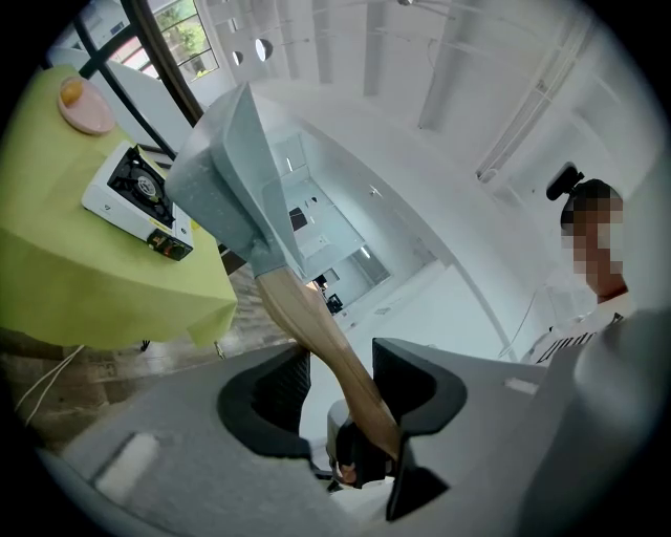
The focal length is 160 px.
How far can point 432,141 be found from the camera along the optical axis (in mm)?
1796

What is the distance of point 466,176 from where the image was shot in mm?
1583

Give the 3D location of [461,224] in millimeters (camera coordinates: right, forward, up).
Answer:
(1286, 1383, 428)

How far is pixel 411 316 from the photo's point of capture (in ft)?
3.96

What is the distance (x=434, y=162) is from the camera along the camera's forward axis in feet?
5.47

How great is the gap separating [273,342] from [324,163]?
13.636 ft

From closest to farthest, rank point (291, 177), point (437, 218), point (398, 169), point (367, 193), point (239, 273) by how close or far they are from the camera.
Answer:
point (437, 218) → point (398, 169) → point (239, 273) → point (367, 193) → point (291, 177)

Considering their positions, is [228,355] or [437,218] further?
[437,218]

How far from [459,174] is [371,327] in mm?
2177

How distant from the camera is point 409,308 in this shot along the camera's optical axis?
1225mm

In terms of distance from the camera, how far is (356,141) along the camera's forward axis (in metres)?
1.79

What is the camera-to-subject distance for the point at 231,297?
1.929 feet

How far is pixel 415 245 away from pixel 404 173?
6.931ft

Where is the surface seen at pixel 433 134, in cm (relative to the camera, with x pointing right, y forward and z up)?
(149.2, 183.7, 205.8)

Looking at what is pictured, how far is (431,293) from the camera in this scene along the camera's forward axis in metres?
1.25

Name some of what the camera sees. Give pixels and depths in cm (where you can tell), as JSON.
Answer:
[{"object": "handle", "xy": [314, 337], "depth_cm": 7.8}, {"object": "pan", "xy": [226, 177]}, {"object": "stove", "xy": [137, 193]}]

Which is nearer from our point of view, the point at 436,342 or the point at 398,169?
the point at 436,342

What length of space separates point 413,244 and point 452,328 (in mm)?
2588
